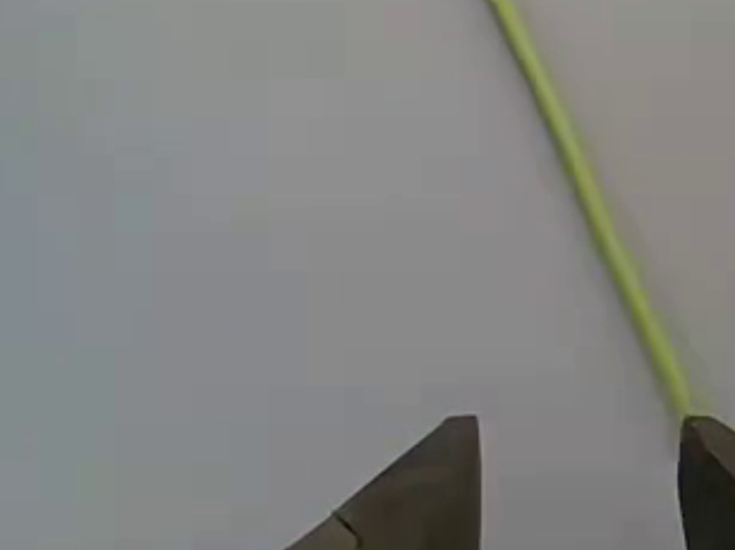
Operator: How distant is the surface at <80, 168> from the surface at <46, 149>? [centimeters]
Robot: It comes to 1.0 centimeters.
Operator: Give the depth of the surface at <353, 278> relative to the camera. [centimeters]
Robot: Approximately 16.8 centimeters.
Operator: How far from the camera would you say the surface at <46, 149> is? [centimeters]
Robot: It's roughly 19.4 centimeters from the lens.
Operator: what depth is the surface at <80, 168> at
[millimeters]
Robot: Depth: 191 millimeters.
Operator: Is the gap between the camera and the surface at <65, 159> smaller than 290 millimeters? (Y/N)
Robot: Y.
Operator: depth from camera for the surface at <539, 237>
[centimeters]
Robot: About 16.3 centimeters from the camera.
